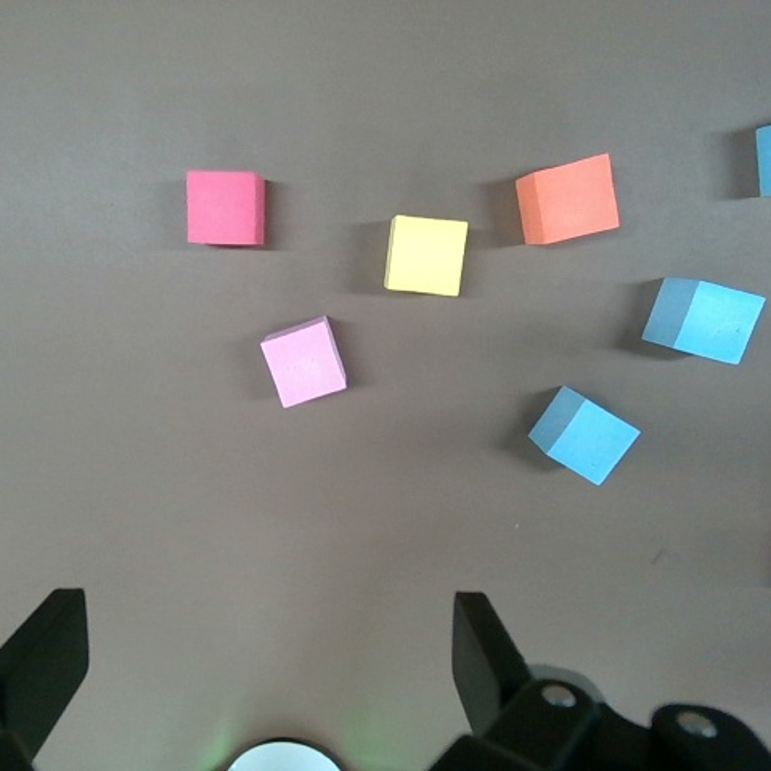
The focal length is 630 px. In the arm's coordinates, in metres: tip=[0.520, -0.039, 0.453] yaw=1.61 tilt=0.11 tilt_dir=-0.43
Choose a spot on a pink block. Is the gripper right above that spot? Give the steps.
Pink block: at (301, 354)
Spot straight below the gripper: (319, 379)
Error right in the image ≈ -0.015 m
Error up in the image ≈ 0.023 m
Image right, in the arm's axes = (cos(yaw), sin(yaw)) = (cos(1.61), sin(1.61)) = (-0.039, 0.999)
Image up, in the arm's axes = (-sin(yaw), cos(yaw)) = (-0.999, -0.039)
Move = error right × image right + error up × image up = -0.015 × (-0.039, 0.999) + 0.023 × (-0.999, -0.039) = (-0.022, -0.016) m
Target = tip + move = (0.520, -0.039) + (-0.022, -0.016) = (0.498, -0.055) m
Length of the move = √((-0.022)² + (-0.016)²) = 0.027 m
Lined up (within 0.02 m)? 0.027 ≥ 0.02, so no
